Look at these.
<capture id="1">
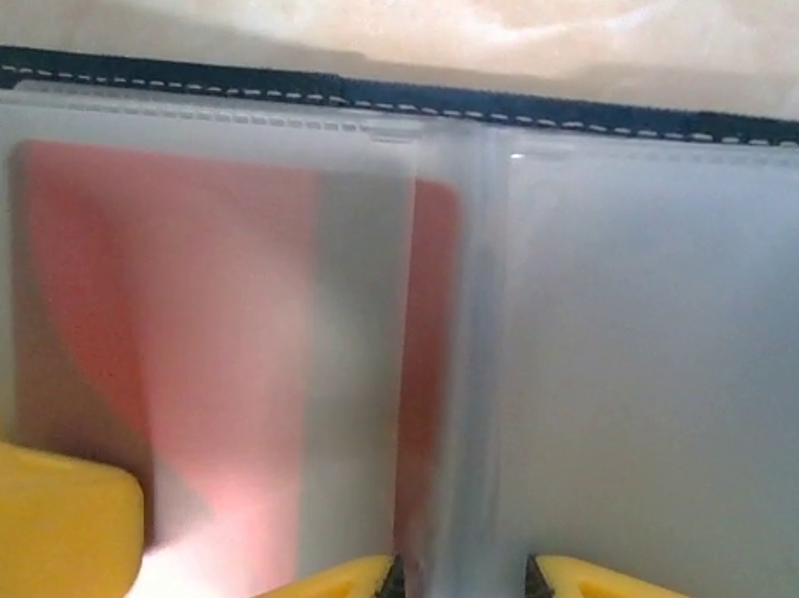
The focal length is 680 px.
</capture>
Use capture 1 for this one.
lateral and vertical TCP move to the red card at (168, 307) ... 4.1 cm to the left, 3.4 cm up
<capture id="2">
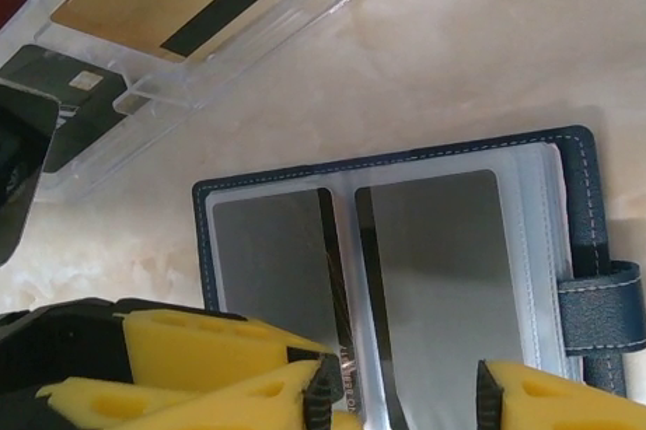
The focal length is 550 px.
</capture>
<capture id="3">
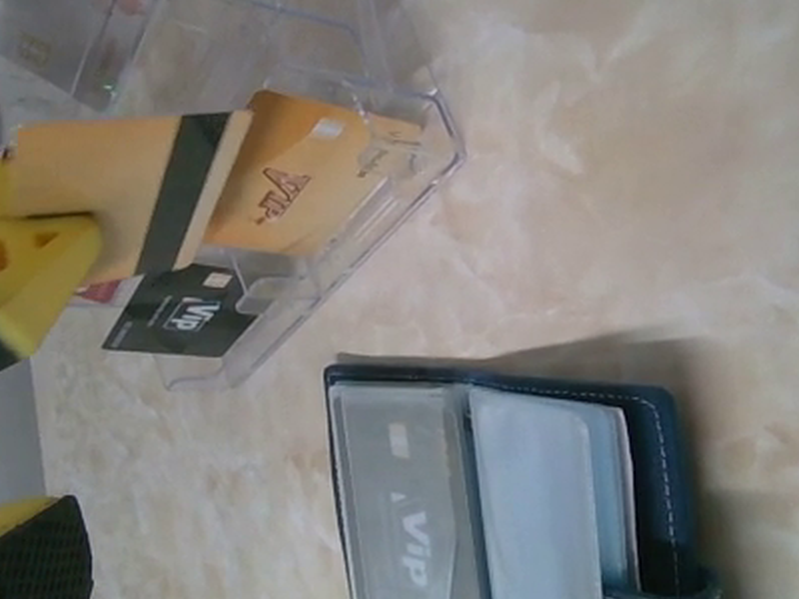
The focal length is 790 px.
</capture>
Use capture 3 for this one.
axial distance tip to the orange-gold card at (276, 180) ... 17.0 cm
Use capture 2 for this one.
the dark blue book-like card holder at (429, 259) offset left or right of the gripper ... 0.9 cm to the right
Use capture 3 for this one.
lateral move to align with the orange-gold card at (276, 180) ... 6.1 cm to the left
